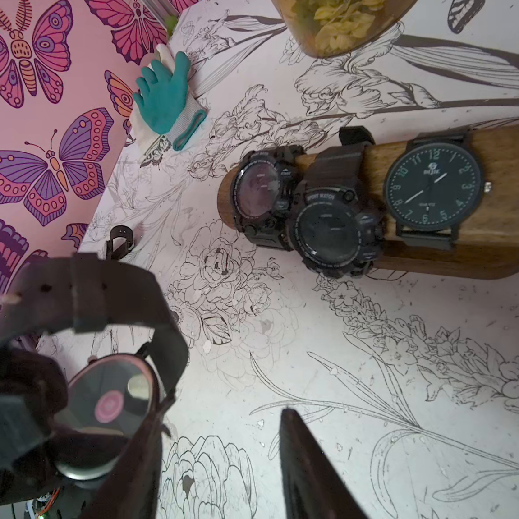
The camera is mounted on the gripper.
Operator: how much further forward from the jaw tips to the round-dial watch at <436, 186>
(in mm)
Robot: ~81 millimeters.
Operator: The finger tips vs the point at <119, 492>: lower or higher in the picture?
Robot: Higher.
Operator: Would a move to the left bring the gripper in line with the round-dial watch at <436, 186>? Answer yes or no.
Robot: No.
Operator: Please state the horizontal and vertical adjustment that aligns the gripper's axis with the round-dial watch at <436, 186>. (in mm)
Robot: Right: 101 millimeters; up: 51 millimeters.
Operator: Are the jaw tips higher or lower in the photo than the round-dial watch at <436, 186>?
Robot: Lower.
